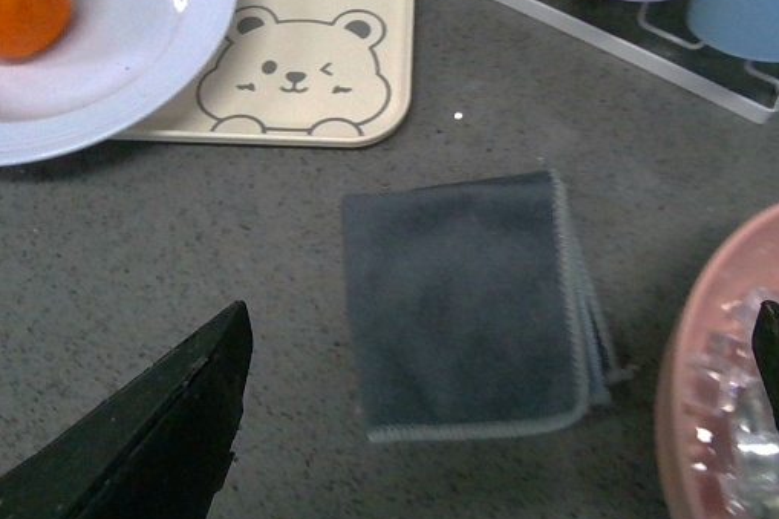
so is the orange left of the tool tip or what
Answer: yes
Under 45 cm from my fingertips to the grey cloth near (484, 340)?
Answer: yes
How far forward of the tool tip is the orange, along the tool axis? A rough figure will do.
Answer: 25 cm
